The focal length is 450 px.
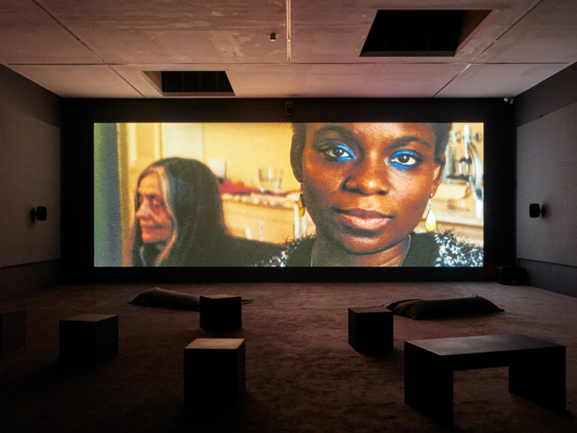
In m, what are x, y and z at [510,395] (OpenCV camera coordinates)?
(1.24, 1.00, 2.52)

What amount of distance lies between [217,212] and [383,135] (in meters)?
3.00

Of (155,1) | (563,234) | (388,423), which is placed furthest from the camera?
(563,234)

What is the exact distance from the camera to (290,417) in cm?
224

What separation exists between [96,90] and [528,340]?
22.0 feet

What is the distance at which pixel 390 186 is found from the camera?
24.0ft

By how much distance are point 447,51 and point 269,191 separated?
3.34 m

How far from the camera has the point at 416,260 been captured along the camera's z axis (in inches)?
292

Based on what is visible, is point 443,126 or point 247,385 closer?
point 247,385

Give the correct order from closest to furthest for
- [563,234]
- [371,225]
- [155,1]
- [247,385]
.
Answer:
[247,385], [155,1], [563,234], [371,225]

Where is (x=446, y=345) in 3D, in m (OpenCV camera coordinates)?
(0.82, 0.67, 2.34)

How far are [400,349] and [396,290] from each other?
124 inches

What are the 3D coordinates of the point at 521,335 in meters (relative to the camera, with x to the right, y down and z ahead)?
(1.35, 0.69, 2.63)

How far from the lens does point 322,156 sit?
740cm

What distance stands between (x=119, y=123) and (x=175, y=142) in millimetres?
1001

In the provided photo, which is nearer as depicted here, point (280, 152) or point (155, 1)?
point (155, 1)

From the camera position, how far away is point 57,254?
7176 millimetres

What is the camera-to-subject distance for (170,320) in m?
4.47

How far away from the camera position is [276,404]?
2.40 metres

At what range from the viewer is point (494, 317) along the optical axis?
15.1ft

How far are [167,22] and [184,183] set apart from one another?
3.26m

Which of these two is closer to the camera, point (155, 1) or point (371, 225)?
point (155, 1)

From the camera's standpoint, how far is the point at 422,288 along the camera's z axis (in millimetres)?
6685
